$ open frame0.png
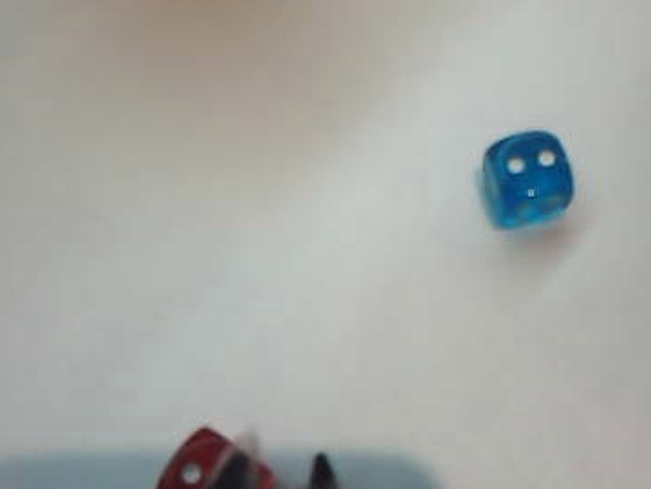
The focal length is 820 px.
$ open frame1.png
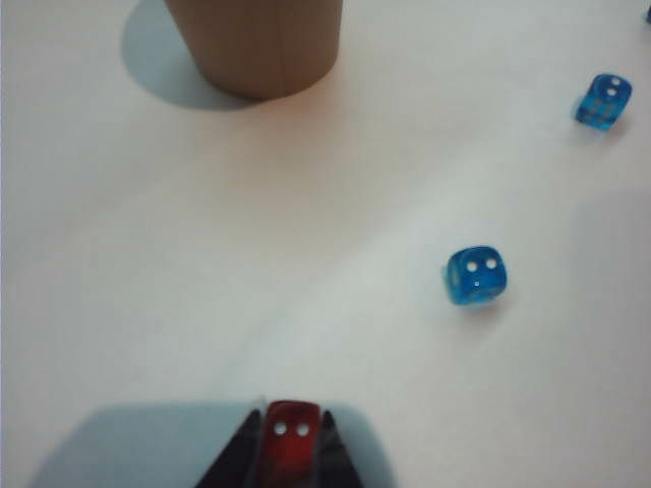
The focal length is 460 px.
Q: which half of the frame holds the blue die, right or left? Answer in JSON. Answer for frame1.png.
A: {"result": "right"}
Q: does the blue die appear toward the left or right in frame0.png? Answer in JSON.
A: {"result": "right"}
